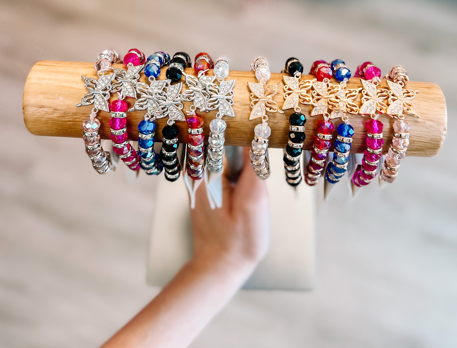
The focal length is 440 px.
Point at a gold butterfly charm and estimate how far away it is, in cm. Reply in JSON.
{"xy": [400, 100], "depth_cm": 25.1}
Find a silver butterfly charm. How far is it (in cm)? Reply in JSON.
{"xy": [151, 97], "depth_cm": 24.9}
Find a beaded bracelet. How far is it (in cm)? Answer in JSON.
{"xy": [295, 118], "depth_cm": 24.8}
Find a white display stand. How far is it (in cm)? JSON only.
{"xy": [283, 240], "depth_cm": 48.3}
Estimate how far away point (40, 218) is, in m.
0.586
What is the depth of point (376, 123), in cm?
24.8
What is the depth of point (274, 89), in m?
0.252
